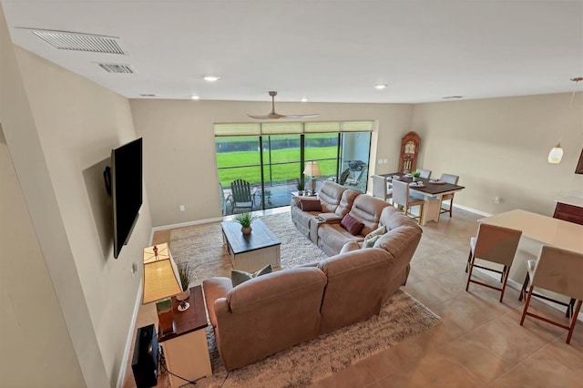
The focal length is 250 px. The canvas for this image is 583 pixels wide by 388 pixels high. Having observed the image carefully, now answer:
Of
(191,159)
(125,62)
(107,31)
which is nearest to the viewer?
(107,31)

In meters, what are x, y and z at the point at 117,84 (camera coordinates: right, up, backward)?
(-1.91, 1.20, -2.72)

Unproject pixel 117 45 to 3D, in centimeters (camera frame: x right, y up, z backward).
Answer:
(-96, 82, -137)

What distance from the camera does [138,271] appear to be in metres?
3.36

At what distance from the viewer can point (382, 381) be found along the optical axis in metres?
2.15

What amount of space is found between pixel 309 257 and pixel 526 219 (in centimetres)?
312

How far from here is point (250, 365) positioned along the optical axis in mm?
2279

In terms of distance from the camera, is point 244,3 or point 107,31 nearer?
point 244,3

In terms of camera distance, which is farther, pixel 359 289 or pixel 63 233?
pixel 359 289

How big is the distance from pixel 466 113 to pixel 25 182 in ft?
24.0

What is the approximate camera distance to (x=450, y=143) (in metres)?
6.24

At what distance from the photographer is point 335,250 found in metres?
3.76

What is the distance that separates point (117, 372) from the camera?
2.16 meters

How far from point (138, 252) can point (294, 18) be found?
3.70 metres

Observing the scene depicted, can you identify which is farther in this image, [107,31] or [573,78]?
[573,78]

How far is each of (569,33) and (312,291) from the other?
2.24 metres

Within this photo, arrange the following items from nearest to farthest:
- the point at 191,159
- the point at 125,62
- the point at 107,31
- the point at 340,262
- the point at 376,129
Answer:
the point at 107,31 < the point at 125,62 < the point at 340,262 < the point at 191,159 < the point at 376,129

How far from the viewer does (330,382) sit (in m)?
2.14

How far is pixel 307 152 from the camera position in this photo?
6406mm

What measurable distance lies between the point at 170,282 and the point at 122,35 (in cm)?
152

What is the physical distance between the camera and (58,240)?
123 cm

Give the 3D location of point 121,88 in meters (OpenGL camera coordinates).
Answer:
(-2.11, 1.31, -3.08)

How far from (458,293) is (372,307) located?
54.0 inches
